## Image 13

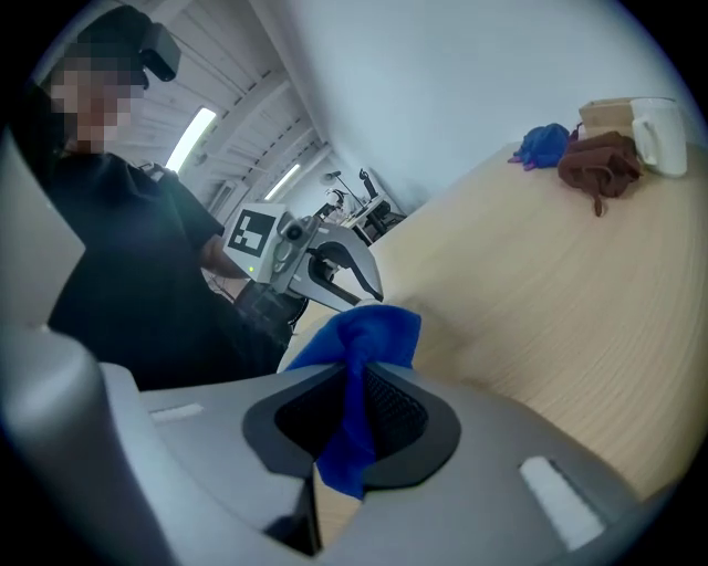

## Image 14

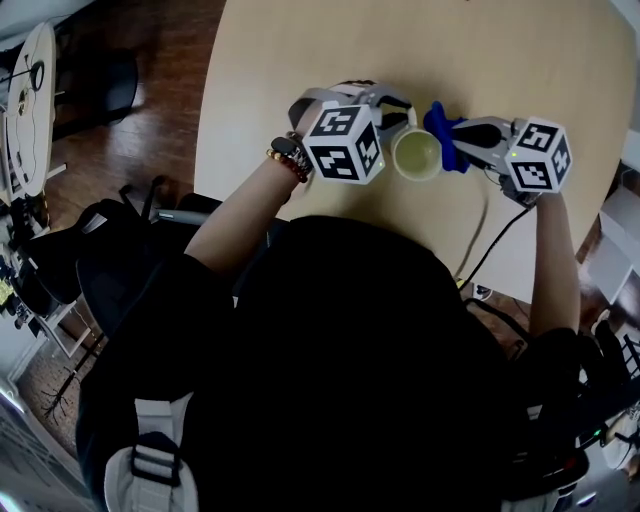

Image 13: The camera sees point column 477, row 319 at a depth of 14.8 centimeters.
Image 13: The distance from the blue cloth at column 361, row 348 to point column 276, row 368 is 31.9 centimeters.
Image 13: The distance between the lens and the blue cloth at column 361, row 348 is 11.0 centimeters.
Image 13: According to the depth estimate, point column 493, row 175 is 32.9 centimeters from the camera.
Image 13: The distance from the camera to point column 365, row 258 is 17.6 centimeters.
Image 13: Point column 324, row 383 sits 7.8 centimeters from the camera.
